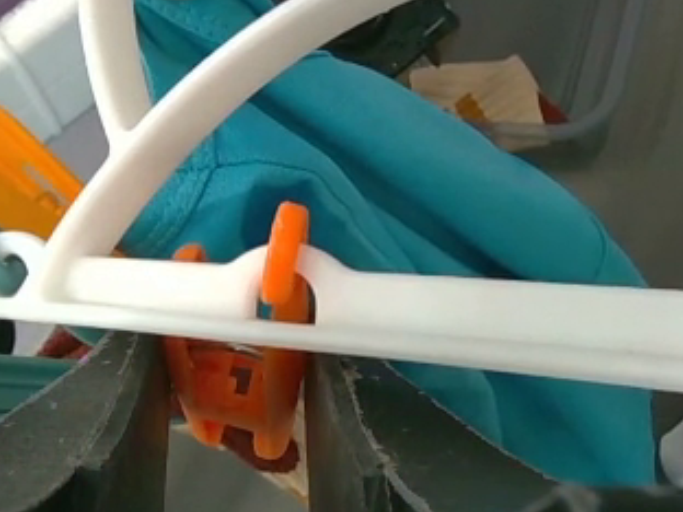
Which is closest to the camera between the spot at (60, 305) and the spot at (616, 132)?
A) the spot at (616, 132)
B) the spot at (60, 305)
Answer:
B)
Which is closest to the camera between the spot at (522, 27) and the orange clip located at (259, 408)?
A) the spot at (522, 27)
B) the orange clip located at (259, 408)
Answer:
B)
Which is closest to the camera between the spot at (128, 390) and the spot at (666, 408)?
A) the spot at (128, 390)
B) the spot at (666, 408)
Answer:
A)
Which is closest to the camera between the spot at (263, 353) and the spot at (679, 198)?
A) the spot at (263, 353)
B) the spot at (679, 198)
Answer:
A)
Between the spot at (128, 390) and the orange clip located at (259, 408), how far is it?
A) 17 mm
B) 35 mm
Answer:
B)
